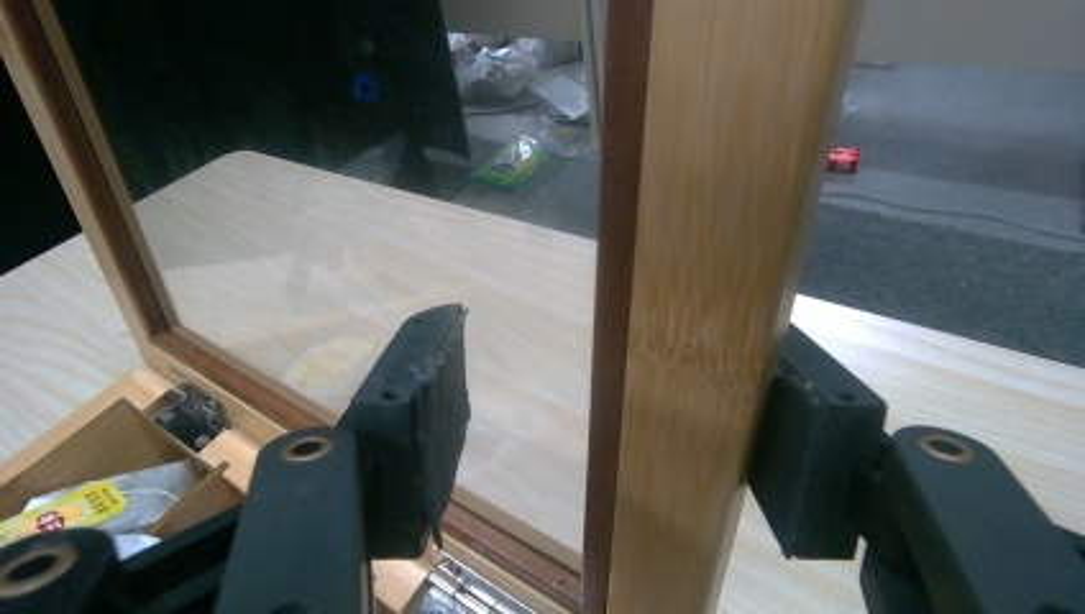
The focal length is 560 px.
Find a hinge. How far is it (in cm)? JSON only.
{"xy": [190, 415], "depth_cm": 19.9}
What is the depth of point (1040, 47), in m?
1.059
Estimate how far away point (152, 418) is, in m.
0.203
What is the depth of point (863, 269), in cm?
117.4
